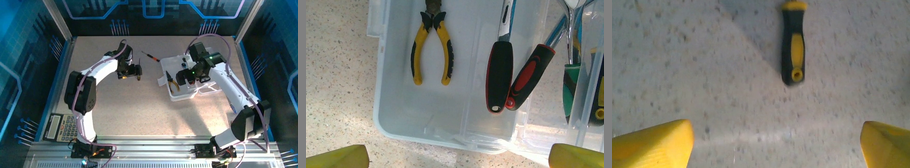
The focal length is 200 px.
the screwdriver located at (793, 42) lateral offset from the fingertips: 11mm to the right
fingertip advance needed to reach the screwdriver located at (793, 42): 60mm
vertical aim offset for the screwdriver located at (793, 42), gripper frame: 19mm up
